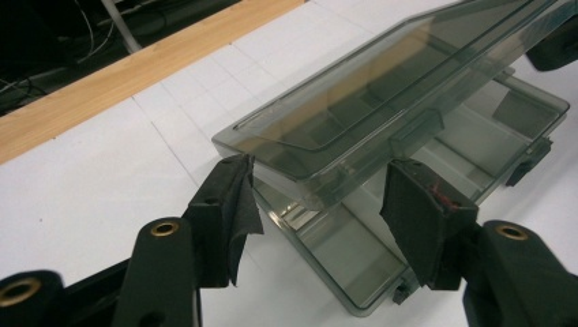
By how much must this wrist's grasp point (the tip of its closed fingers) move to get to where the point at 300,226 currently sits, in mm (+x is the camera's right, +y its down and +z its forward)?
(-2, 38, 92)

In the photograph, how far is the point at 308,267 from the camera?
18.9 cm

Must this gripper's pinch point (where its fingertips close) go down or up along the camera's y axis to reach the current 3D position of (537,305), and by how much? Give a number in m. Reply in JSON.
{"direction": "down", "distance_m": 0.017}

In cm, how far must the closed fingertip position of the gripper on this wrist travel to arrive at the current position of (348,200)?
10.3

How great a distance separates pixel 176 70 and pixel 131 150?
0.131 metres

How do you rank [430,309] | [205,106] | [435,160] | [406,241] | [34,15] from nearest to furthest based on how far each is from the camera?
1. [406,241]
2. [430,309]
3. [435,160]
4. [205,106]
5. [34,15]

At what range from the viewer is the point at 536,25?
0.542 feet

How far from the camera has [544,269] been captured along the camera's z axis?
5.6 cm

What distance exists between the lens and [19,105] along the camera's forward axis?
1371 mm

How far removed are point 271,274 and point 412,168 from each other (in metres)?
0.131

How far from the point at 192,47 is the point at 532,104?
34.8 centimetres

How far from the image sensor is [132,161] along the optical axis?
25.2 centimetres

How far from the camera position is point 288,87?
0.934 feet

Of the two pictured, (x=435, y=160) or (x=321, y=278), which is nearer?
(x=321, y=278)

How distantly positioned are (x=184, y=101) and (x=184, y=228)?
0.799 feet

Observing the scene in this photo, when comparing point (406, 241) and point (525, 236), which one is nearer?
point (525, 236)

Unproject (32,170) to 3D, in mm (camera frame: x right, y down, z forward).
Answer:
(-225, 7, 257)

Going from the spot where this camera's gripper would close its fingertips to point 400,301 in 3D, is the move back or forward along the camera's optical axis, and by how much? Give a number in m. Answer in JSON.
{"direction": "forward", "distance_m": 0.052}

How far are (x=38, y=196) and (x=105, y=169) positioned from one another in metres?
0.055

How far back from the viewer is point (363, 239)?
195 millimetres

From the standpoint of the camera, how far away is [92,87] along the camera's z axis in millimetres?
343

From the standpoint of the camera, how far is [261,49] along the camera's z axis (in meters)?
0.322

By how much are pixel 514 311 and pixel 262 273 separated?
157 mm

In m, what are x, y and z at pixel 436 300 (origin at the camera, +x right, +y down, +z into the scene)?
(0.087, 0.081, 0.172)

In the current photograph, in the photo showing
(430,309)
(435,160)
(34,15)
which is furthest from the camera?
(34,15)

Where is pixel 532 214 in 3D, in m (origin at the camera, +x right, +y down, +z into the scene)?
(0.162, 0.034, 0.194)

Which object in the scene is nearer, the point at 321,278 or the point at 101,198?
the point at 321,278
